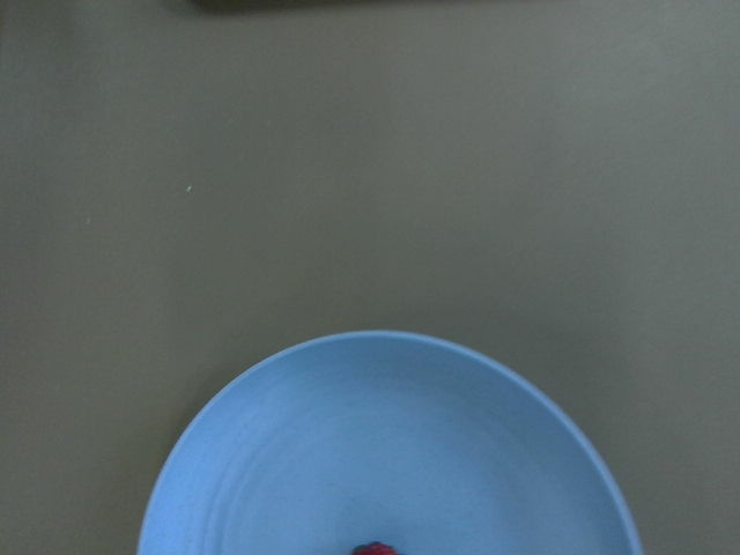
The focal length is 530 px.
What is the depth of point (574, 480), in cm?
24.4
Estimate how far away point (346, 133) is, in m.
0.31
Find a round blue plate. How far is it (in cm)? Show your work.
Pixel: (401, 439)
Edge pixels: (177, 443), (589, 443)
Span in the image = 589 - 177 = 412 px
Physical span ≈ 20.2 cm
Distance = focal length × physical span / span in the image = 530 × 20.2 / 412 = 26.0 cm
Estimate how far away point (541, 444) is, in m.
0.25
